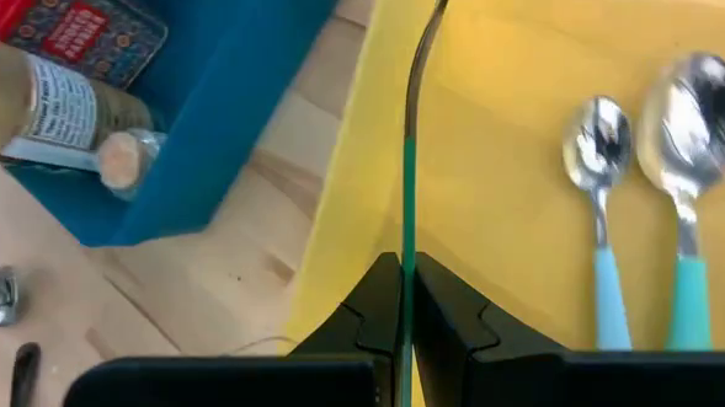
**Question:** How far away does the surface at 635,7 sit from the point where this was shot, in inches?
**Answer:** 7.4 inches

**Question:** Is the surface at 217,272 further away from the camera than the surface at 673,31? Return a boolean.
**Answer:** true

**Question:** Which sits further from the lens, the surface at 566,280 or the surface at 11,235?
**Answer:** the surface at 11,235

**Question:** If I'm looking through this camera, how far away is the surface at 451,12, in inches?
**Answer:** 8.7 inches

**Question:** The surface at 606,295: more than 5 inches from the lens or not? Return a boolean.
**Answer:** true

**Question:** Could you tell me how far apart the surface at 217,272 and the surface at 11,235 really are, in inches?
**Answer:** 7.7 inches

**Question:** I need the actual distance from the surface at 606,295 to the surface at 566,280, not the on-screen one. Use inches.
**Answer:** 0.7 inches

